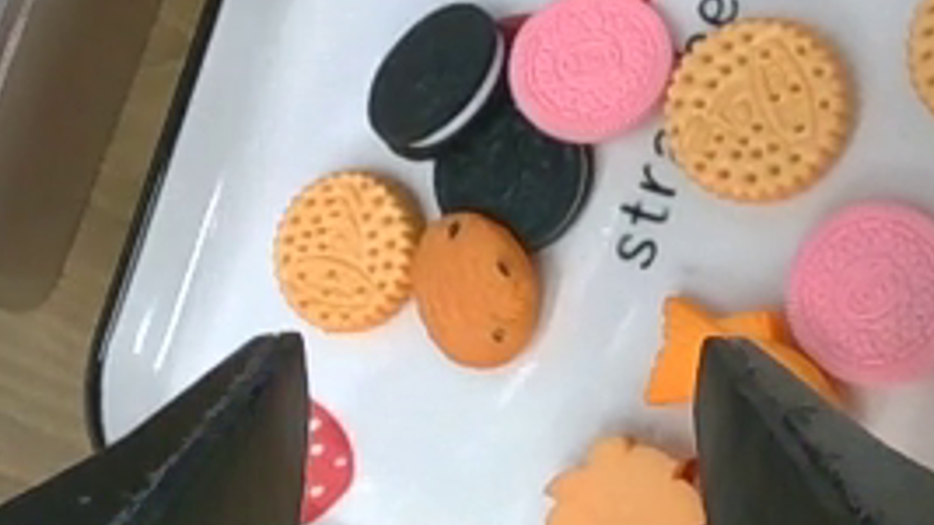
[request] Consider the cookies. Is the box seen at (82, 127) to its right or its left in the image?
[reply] left
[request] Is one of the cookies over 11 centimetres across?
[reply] No.
